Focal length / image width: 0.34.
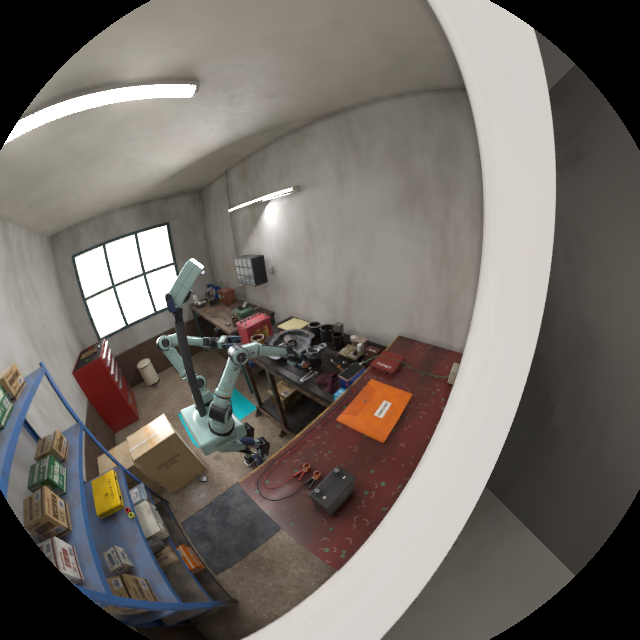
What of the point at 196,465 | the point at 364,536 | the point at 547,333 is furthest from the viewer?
the point at 196,465

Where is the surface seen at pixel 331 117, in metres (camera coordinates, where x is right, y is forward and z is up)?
(0.080, 1.050, 1.404)

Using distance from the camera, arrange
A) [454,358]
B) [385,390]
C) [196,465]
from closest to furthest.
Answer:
[385,390] → [454,358] → [196,465]

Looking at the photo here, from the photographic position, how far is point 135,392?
2.356 m

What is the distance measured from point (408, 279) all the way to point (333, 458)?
1.066m

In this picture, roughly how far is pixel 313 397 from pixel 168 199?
3.307 meters

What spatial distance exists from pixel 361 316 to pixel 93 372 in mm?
2883

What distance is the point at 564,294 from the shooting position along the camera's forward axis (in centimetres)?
11.8

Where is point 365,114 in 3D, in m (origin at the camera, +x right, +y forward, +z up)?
(0.285, 0.913, 1.286)

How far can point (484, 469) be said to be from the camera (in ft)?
0.038

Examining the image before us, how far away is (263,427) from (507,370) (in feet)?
7.543

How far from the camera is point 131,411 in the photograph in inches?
71.59

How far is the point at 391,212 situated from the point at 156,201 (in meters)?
3.155

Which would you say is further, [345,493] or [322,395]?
[322,395]

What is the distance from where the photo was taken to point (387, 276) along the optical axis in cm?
134.4

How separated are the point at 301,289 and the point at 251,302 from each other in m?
0.991

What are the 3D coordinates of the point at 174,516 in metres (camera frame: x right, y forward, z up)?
(-1.200, 0.974, -1.620)

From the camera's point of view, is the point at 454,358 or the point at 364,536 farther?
the point at 454,358

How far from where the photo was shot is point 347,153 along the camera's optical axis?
1.131m

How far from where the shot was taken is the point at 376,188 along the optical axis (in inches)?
44.63

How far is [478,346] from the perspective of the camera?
0.240 feet

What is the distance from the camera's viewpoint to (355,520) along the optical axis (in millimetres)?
469

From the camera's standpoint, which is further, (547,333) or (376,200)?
(376,200)
